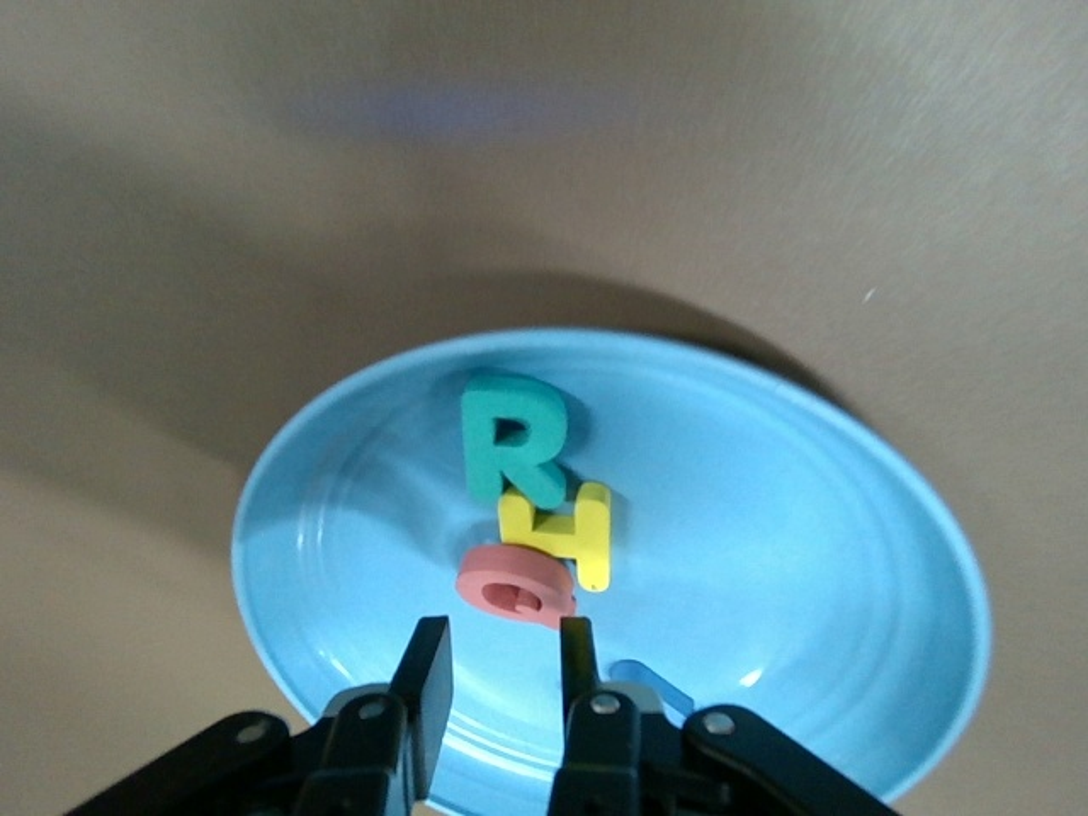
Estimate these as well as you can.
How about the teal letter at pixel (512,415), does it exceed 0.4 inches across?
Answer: yes
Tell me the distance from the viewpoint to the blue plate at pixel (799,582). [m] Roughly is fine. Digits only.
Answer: 0.18
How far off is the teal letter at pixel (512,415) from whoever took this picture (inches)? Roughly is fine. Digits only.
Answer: 6
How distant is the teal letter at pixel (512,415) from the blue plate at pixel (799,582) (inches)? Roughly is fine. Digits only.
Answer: 4
